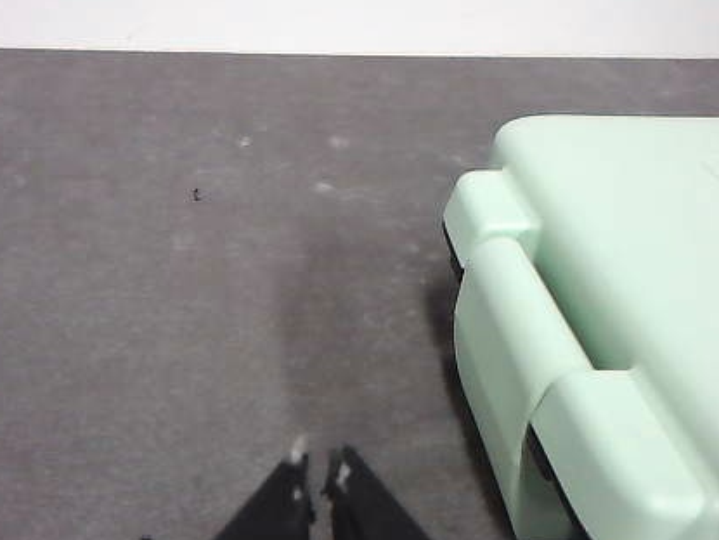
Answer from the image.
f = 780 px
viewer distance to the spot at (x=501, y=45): 28.1 inches.
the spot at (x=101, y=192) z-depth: 17.5 inches.
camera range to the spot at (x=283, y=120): 21.9 inches.
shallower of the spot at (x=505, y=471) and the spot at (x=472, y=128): The spot at (x=505, y=471).
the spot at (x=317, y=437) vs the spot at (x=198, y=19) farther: The spot at (x=198, y=19).
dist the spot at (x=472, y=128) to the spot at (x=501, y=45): 7.3 inches.
